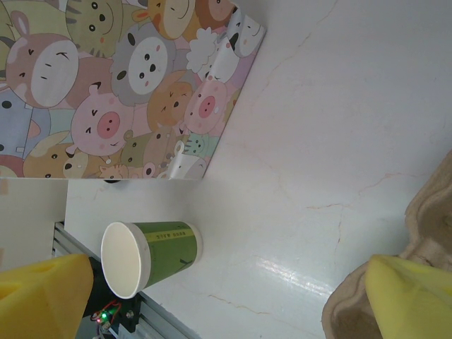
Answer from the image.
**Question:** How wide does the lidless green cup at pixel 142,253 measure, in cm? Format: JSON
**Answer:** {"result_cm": 7.2}

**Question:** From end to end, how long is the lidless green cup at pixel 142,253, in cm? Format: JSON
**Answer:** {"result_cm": 12.3}

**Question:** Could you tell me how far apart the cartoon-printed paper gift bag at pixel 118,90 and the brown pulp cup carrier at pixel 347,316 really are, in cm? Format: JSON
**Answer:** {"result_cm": 27.6}

